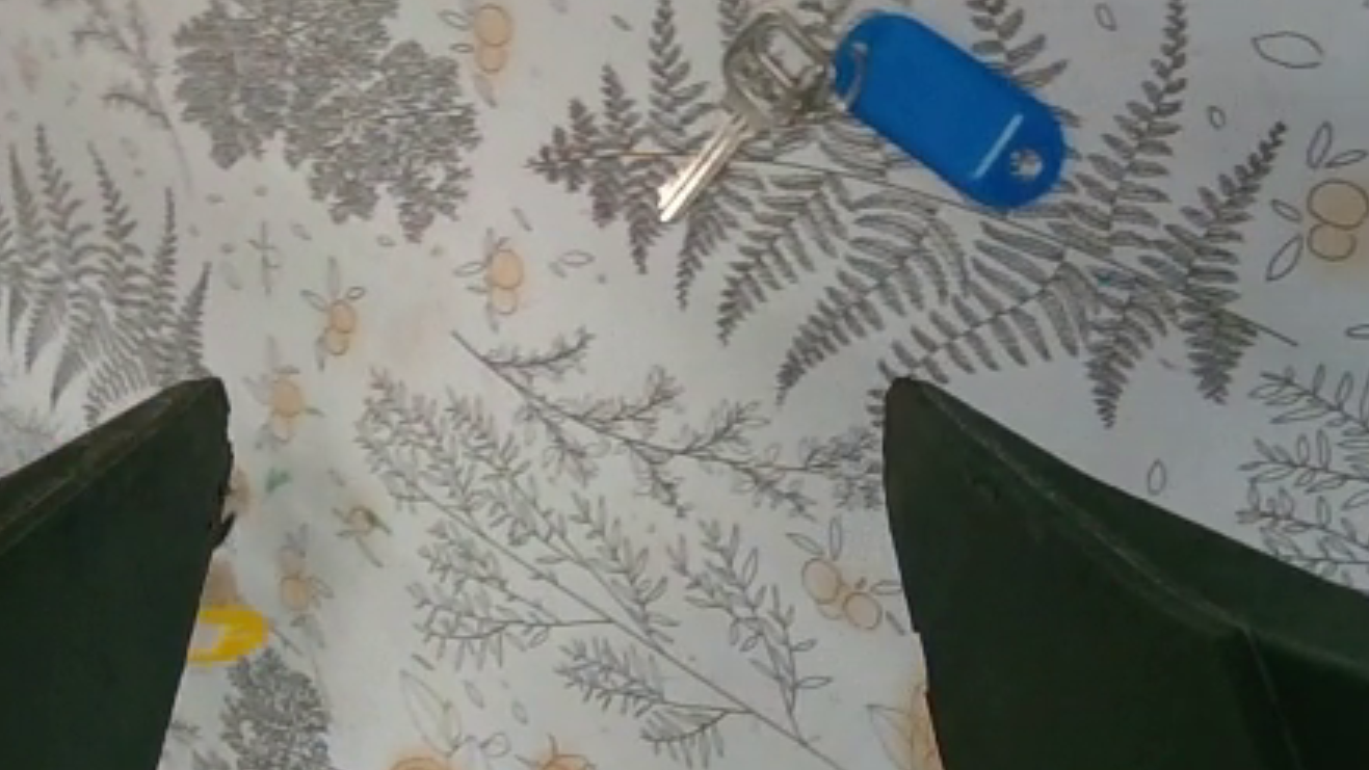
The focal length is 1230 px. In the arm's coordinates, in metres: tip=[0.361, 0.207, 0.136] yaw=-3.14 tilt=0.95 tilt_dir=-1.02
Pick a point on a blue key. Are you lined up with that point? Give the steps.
Blue key: at (912, 82)
Spot straight below the gripper: (910, 296)
Gap right in the image ≈ 0.001 m
Gap up in the image ≈ 0.042 m
Image right, in the arm's axes = (cos(yaw), sin(yaw)) = (cos(-3.14), sin(-3.14)) = (-1.000, -0.002)
Image up, in the arm's axes = (-sin(yaw), cos(yaw)) = (0.002, -1.000)
Move = gap right · image right + gap up · image up = 0.001 · (-1.000, -0.002) + 0.042 · (0.002, -1.000) = (-0.001, -0.042) m
New position = tip + move = (0.361, 0.207) + (-0.001, -0.042) = (0.360, 0.165) m
Distance to move = √((-0.001)² + (-0.042)²) = 0.042 m
Lined up (within 0.02 m)? 0.042 ≥ 0.02, so no
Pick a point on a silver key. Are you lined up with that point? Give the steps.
Silver key: at (771, 88)
Spot straight below the gripper: (910, 296)
Gap right in the image ≈ -0.031 m
Gap up in the image ≈ 0.041 m
Image right, in the arm's axes = (cos(yaw), sin(yaw)) = (cos(-3.14), sin(-3.14)) = (-1.000, -0.002)
Image up, in the arm's axes = (-sin(yaw), cos(yaw)) = (0.002, -1.000)
Move = gap right · image right + gap up · image up = -0.031 · (-1.000, -0.002) + 0.041 · (0.002, -1.000) = (0.031, -0.041) m
New position = tip + move = (0.361, 0.207) + (0.031, -0.041) = (0.392, 0.166) m
Distance to move = √(0.031² + (-0.041)²) = 0.051 m
Lined up (within 0.02 m)? 0.051 ≥ 0.02, so no
